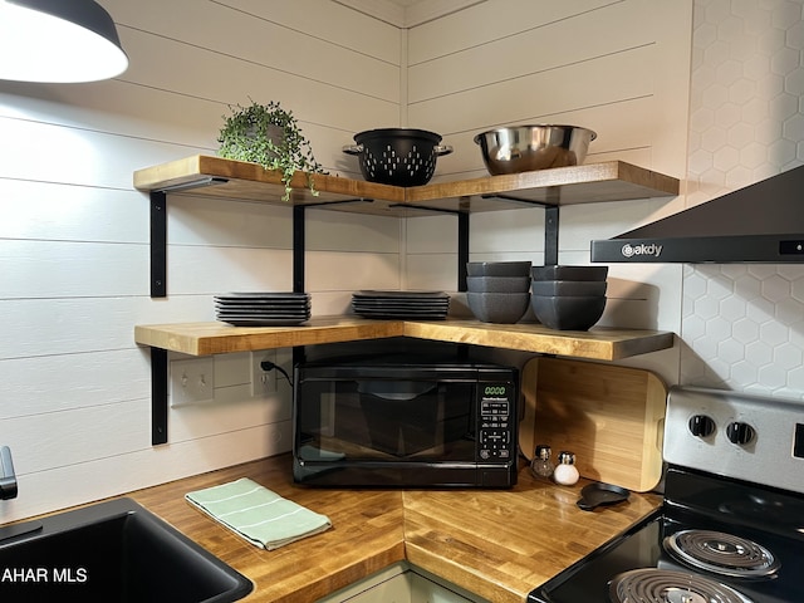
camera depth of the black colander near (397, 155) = 2.1m
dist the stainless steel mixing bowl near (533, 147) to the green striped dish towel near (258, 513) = 1.0m
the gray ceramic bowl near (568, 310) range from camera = 1.9m
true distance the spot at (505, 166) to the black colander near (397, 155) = 0.3m
